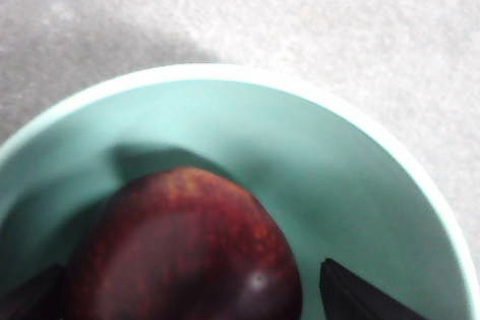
Q: Gripper needs to face the pale green bowl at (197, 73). What's the shift across and up/down (metres)? Reply in plain English.
A: You'd go 0.000 m to the left and 0.054 m up.
Q: How far to the left or right of where the gripper is pointing is the plum (metres)? Reply in plain English.
A: 0.004 m to the left.
